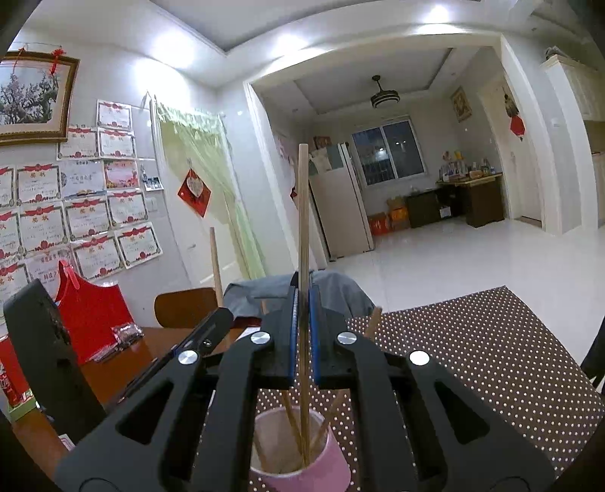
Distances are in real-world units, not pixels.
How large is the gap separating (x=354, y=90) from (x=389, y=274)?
299.1 cm

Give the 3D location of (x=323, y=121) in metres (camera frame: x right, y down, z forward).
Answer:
(0.421, -2.301, 4.419)

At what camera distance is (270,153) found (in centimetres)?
218.7

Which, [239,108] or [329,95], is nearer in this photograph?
[239,108]

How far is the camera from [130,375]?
392 millimetres

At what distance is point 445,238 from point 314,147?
2.732 metres

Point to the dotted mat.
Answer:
(491,359)

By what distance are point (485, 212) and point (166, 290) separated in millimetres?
3920

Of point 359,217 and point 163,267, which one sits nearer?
point 163,267

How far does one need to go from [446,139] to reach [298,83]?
3216mm

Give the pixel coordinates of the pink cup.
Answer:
[298, 465]

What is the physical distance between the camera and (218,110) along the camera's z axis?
2.102m

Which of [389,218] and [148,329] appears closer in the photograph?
[148,329]

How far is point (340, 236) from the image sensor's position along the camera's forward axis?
3.685 m

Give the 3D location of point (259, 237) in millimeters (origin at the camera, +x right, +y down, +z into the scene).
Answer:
(-436, 39, 2280)

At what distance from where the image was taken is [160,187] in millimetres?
1261

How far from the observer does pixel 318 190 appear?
3.636 metres

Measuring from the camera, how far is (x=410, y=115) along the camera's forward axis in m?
4.009

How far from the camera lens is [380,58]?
7.871ft
